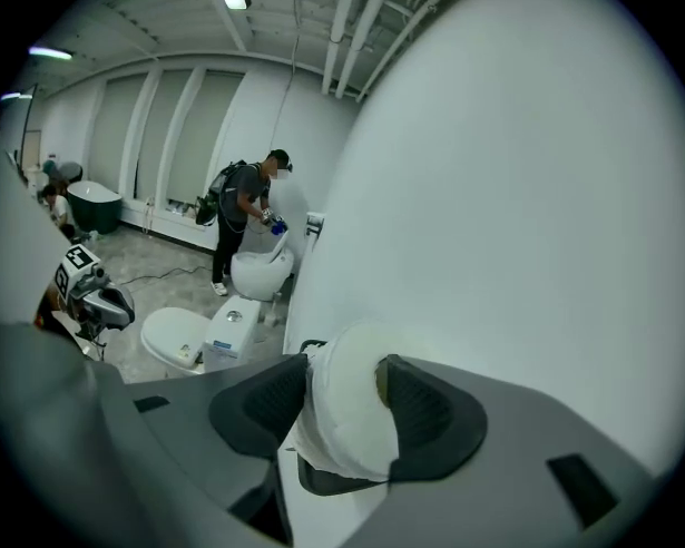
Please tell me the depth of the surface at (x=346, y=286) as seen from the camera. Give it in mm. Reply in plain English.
Relative to the camera, the surface at (x=346, y=286) sits at a depth of 429 mm.
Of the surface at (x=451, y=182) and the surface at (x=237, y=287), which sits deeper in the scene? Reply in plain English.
Of the surface at (x=451, y=182) and the surface at (x=237, y=287), the more remote from the camera is the surface at (x=237, y=287).
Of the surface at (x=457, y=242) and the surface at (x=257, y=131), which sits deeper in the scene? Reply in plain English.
In this photo, of the surface at (x=457, y=242) and the surface at (x=257, y=131), the more distant one is the surface at (x=257, y=131).
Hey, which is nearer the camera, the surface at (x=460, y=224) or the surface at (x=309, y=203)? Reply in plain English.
Of the surface at (x=309, y=203) and the surface at (x=460, y=224), the one nearer the lens is the surface at (x=460, y=224).
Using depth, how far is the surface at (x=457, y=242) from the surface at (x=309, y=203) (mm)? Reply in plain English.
The segment joining the surface at (x=457, y=242) and the surface at (x=309, y=203) has a length of 2168 mm.
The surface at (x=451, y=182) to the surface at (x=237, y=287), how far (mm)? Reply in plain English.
The Euclidean distance from the surface at (x=451, y=182) to the surface at (x=237, y=287) measures 2030 mm.
